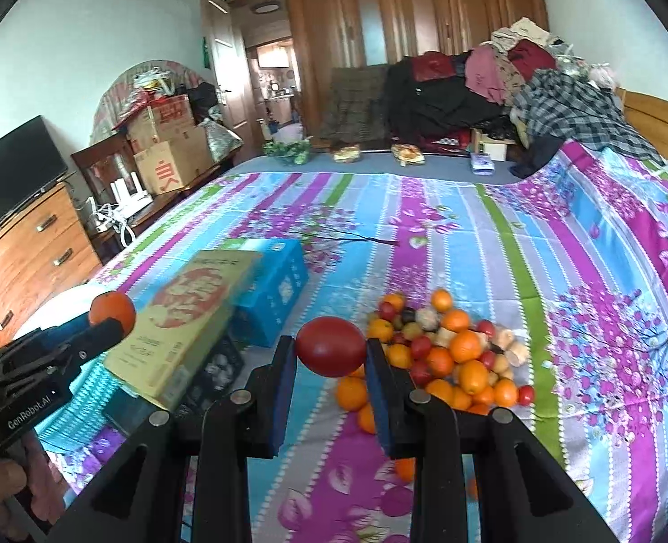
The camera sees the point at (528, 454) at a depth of 4.8 centimetres.
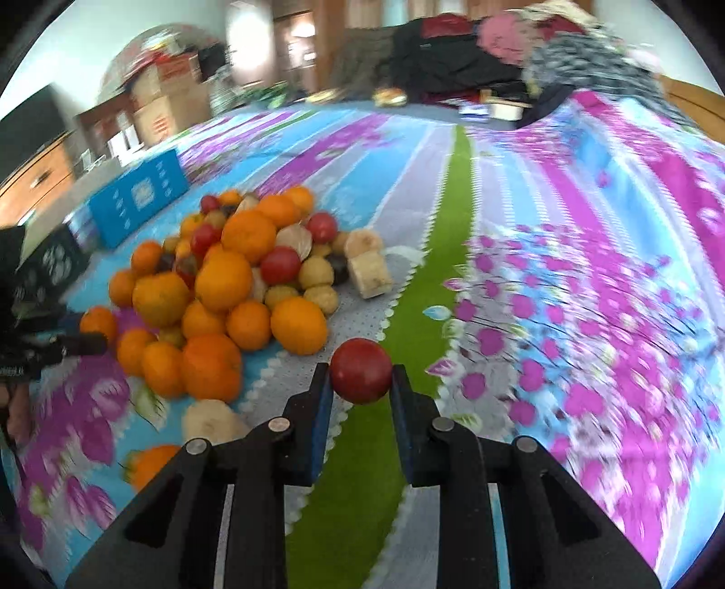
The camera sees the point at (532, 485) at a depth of 4.9 centimetres.
